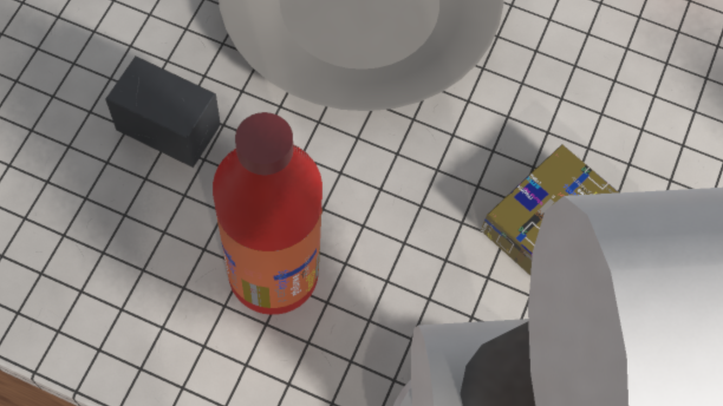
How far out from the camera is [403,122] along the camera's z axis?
0.758 metres

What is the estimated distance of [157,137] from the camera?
0.715m

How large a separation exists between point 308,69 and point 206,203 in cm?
12.9

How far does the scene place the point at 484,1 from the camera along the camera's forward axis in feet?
2.574

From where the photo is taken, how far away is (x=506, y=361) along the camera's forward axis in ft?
1.308

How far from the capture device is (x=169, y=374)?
670mm

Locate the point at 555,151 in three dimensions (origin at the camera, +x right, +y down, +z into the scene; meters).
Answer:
(0.135, -0.036, 0.721)

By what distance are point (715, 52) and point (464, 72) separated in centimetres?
20.1

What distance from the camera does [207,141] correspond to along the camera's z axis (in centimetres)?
73.5

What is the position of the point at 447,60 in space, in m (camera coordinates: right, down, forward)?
(0.063, -0.106, 0.765)

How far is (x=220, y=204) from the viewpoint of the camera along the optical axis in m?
0.568

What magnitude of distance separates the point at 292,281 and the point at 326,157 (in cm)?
13.3

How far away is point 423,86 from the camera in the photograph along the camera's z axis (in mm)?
750

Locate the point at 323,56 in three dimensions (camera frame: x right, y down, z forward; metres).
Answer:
(-0.029, -0.111, 0.773)

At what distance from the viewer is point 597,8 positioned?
2.654 feet
